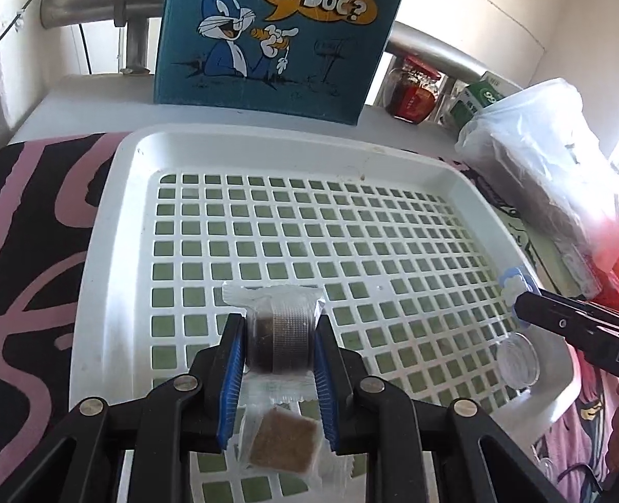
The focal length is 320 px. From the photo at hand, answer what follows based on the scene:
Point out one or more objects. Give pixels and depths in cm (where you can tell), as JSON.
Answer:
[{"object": "clear wrapper", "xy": [281, 334]}, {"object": "brown square packet", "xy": [281, 443], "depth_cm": 10.6}, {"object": "teal cartoon-rabbit bag", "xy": [274, 0], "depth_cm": 25.2}, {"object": "small clear round lid", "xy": [517, 356]}, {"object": "white perforated tray", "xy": [150, 186], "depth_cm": 18.3}]

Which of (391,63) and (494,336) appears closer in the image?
(494,336)

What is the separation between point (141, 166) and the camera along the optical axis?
0.17 metres

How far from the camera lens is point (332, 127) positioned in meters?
0.36

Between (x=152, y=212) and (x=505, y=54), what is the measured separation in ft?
7.77

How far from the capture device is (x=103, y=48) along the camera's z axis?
1.495 ft

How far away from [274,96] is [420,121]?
26.5 centimetres

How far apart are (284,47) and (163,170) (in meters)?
0.21

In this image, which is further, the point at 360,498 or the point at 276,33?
the point at 276,33

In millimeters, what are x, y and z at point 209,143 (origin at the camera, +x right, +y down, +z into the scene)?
(-69, -77, 206)

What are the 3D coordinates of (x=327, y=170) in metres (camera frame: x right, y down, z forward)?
(0.015, -0.065, 0.248)

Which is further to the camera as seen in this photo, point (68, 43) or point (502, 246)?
point (68, 43)

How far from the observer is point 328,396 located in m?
0.08

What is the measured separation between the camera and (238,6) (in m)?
0.25

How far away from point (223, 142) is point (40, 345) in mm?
176

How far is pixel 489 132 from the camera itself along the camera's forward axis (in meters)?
0.38

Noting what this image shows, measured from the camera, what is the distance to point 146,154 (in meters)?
0.18

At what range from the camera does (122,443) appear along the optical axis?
0.196 ft
